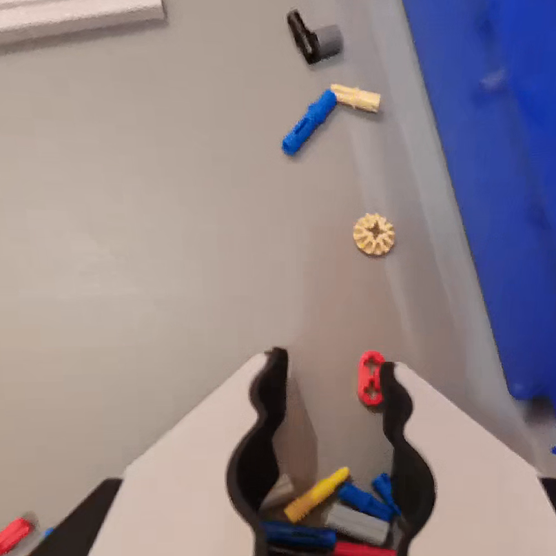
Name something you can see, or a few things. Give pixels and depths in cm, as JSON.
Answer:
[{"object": "blue pin", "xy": [309, 121], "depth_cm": 18.6}, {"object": "tan gear", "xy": [373, 234], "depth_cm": 17.7}]

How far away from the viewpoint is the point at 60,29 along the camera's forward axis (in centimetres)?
20.0

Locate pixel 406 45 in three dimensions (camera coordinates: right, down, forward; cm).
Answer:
(4.5, -7.3, 20.7)

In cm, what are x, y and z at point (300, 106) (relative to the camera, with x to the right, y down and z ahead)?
(0.9, -5.0, 19.5)

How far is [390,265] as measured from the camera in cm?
17.3

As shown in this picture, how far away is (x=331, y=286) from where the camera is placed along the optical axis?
0.17 m

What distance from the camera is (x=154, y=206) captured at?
0.18 metres

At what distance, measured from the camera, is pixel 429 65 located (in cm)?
19.2

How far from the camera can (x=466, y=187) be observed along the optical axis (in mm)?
170

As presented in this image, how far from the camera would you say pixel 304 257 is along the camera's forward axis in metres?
0.17

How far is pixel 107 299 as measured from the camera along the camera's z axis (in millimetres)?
166
